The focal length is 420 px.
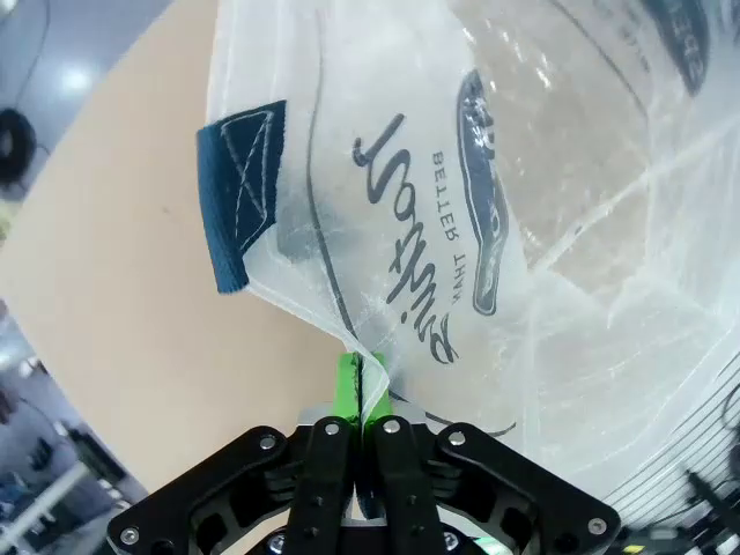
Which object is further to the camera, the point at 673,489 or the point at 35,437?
the point at 35,437

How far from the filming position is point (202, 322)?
1.314ft

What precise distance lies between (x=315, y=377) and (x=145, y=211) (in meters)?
0.24

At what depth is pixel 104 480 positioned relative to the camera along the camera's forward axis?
5.620ft

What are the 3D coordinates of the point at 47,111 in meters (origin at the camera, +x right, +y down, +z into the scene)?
(-1.353, -0.721, 1.283)

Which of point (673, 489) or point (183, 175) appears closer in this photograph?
point (183, 175)

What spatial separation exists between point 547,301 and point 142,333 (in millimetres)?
410

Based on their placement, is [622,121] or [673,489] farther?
[673,489]

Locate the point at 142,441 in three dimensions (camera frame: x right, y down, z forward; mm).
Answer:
(-288, 200, 453)

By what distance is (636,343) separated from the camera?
13.67 inches

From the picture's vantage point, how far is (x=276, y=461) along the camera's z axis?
10.0 cm

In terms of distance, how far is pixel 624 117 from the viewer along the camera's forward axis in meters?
0.30

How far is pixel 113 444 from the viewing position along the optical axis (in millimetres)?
464

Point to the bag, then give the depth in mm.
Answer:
[520, 172], 314 mm

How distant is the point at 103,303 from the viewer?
41.3 cm

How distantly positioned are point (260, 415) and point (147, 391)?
146 mm

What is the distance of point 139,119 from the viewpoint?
35.9 cm

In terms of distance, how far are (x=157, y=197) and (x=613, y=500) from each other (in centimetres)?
78.4
